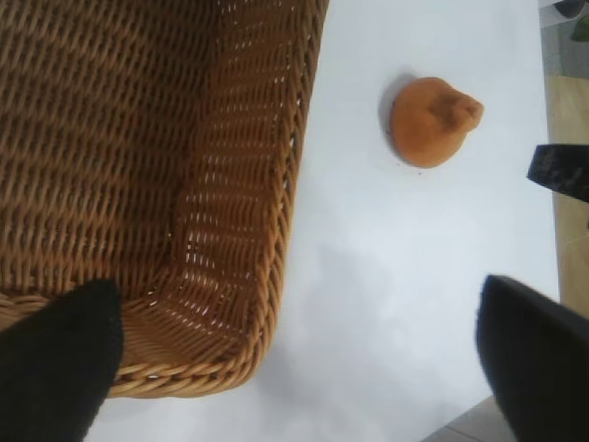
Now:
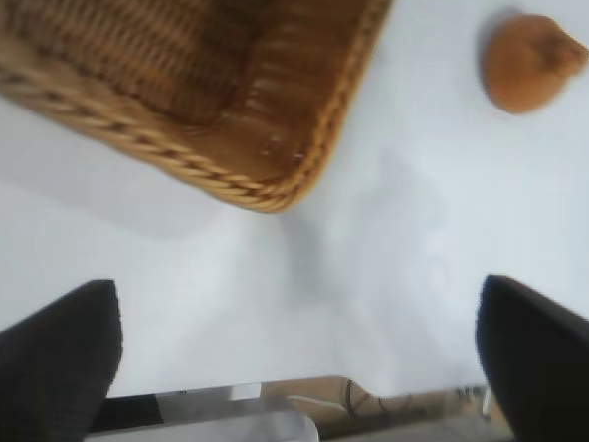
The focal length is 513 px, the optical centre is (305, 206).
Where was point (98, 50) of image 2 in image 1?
[25, 263]
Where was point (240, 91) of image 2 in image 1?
[175, 246]
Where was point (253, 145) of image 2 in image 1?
[202, 306]
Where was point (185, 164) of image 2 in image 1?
[143, 381]
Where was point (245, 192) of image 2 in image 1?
[207, 379]
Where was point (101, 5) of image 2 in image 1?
[19, 220]
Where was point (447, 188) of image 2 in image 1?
[387, 254]
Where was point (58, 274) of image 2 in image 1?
out of view
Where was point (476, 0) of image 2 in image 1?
[370, 79]
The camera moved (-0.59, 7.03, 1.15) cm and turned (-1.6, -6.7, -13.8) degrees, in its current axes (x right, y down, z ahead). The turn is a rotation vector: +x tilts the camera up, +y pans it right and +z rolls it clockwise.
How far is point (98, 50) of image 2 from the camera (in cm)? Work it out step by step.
In image 1: (25, 263)
Lens distortion: small
Corrected for the turn = (25, 263) rotated by (1.6, 6.7, 13.8) degrees = (95, 188)
Parallax in y = 188 - 50 = 138 px
Pixels from centre = 188 - 206 = -18 px
Depth = (focal length · move down - pixels from centre · move ahead) / parallax = (513 · 7.03 - (-18) · 1.15) / 138 = (3606.39 - (-20.7)) / 138 = 3627.09 / 138 = 26.3 cm
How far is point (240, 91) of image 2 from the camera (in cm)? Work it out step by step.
In image 1: (175, 246)
Lens distortion: small
Corrected for the turn = (175, 246) rotated by (1.6, 6.7, 13.8) degrees = (233, 207)
Parallax in y = 207 - 91 = 116 px
Pixels from centre = 207 - 206 = 1 px
Depth = (focal length · move down - pixels from centre · move ahead) / parallax = (513 · 7.03 - 1 · 1.15) / 116 = (3606.39 - 1.15) / 116 = 3605.24 / 116 = 31.1 cm
